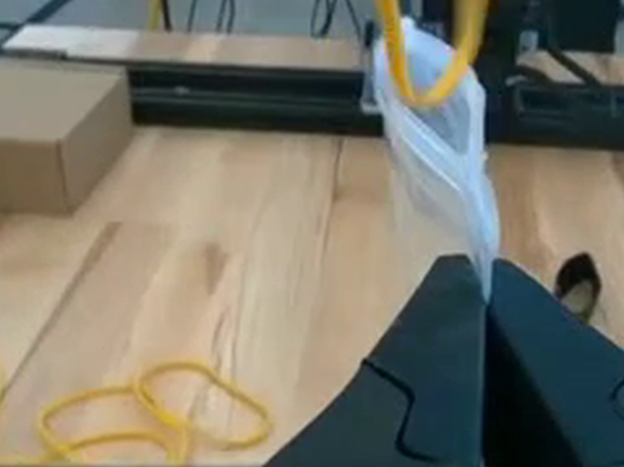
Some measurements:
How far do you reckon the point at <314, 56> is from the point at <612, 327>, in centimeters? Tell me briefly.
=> Around 37.8 cm, point to point.
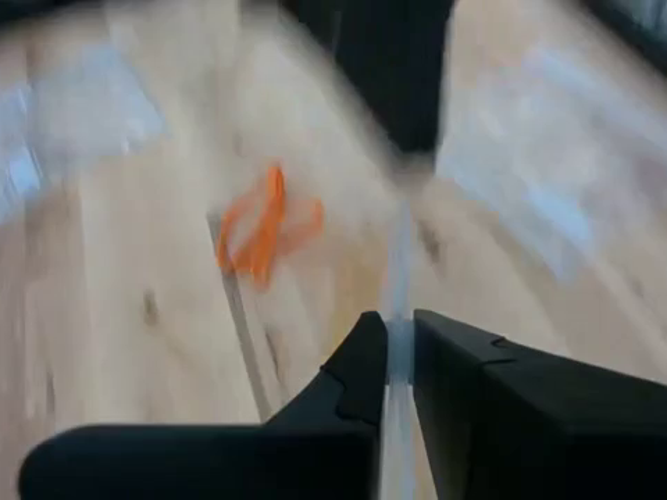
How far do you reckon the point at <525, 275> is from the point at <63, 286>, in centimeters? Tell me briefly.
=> Around 30.9 cm, point to point.
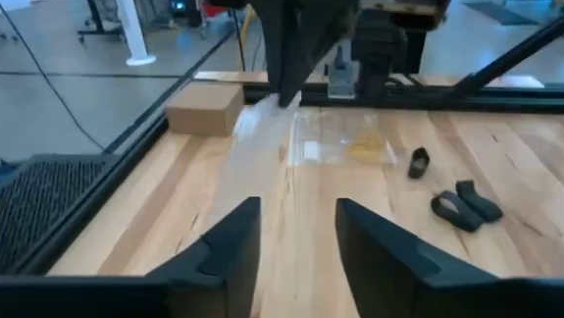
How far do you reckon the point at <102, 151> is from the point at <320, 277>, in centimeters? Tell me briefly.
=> Around 196.0 cm, point to point.
